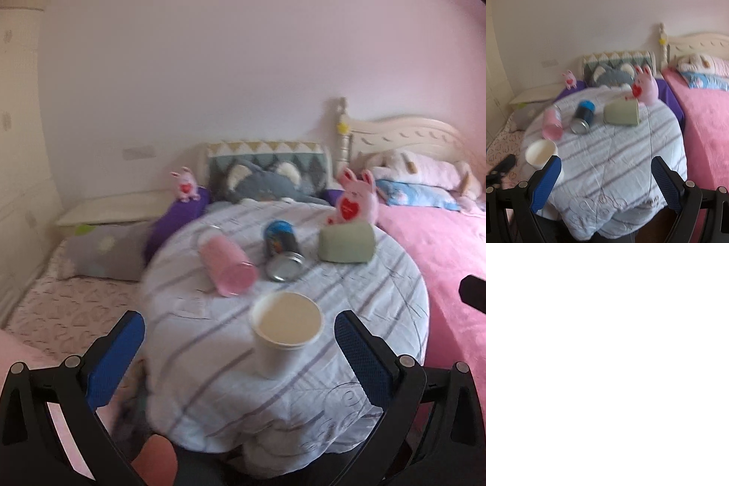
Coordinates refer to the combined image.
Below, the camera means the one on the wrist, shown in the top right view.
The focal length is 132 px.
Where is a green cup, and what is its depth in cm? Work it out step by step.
Position in the image: (622, 113)
Edge pixels: (603, 112), (638, 112)
Size in pixels = 638 - 603 = 35 px
Actual size ≈ 10.3 cm
Distance = focal length * actual size / size in pixels = 132 * 10.3 / 35 = 38.8 cm
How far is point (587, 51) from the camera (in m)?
1.241
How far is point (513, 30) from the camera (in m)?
1.100
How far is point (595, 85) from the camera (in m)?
1.090
